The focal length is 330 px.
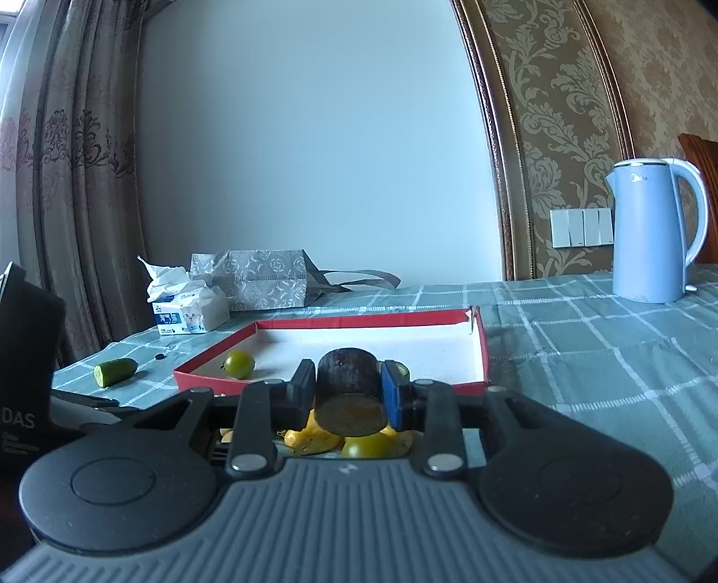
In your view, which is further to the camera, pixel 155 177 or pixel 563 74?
pixel 155 177

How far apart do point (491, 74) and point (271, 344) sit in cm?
76.4

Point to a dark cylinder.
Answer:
[350, 390]

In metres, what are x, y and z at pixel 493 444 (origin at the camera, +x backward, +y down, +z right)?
(-0.068, 0.038, 0.035)

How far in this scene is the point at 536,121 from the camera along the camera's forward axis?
0.630 meters

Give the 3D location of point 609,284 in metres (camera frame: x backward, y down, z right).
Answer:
(-0.492, -0.001, 0.501)

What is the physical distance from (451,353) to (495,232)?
1.780ft

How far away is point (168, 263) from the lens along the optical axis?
1152mm

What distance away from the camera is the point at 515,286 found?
2.011 ft

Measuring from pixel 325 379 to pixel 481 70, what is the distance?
0.822 m

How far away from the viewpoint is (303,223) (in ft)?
3.124

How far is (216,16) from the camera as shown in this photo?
897 millimetres

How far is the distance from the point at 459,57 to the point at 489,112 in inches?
8.53

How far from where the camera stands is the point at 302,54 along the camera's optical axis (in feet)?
2.769

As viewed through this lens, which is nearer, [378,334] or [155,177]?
[378,334]

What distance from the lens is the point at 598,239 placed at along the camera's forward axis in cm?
62.9

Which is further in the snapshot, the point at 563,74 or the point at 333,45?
the point at 333,45

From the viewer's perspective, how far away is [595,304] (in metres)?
0.417
